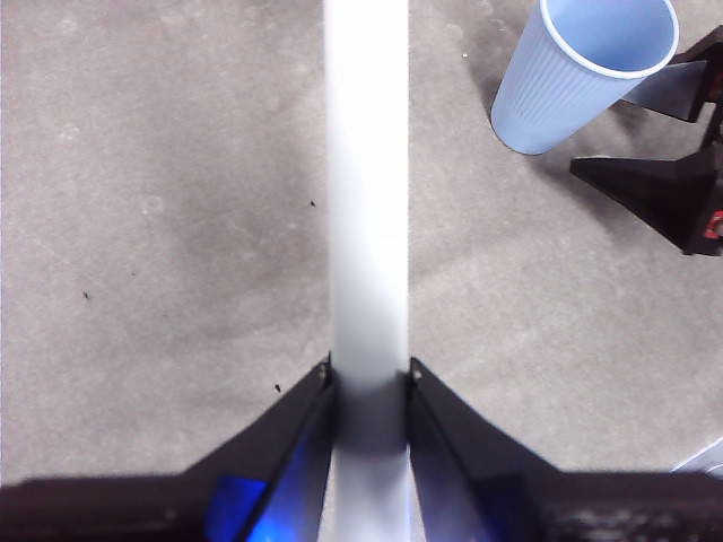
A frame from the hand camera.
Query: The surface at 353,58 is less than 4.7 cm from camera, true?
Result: no
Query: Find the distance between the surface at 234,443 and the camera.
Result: approx. 8.9 cm
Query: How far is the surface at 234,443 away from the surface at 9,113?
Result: approx. 34.6 cm
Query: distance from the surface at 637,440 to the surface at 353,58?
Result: approx. 31.4 cm
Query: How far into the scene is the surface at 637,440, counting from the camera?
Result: approx. 32.4 cm
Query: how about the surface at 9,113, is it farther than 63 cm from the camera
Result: no
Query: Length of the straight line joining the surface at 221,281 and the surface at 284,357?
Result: approx. 6.1 cm
